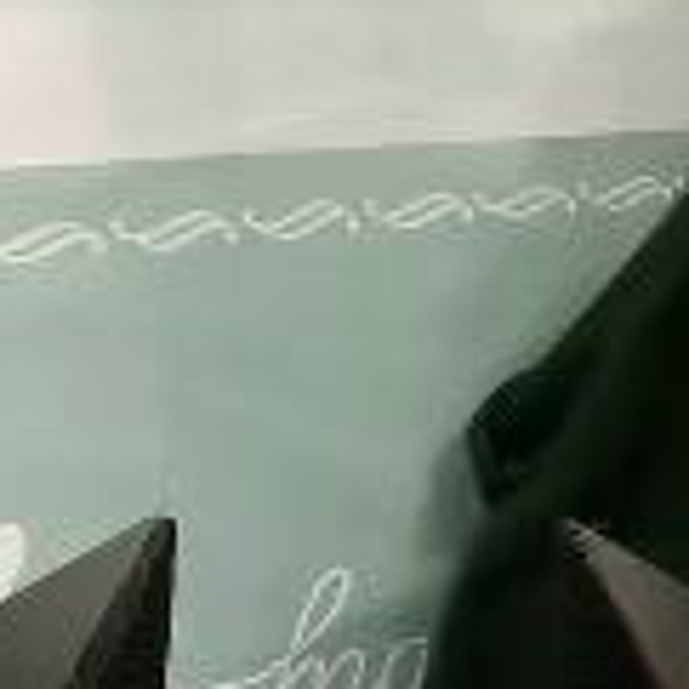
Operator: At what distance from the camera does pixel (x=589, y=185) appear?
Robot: 39.4 centimeters
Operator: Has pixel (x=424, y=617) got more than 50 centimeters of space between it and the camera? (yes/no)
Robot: no
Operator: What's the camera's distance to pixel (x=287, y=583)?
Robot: 34.2 centimeters
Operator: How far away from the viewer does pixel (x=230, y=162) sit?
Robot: 35.2 centimeters
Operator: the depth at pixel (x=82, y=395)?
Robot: 32.9 centimeters
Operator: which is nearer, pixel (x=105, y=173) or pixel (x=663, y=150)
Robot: pixel (x=105, y=173)
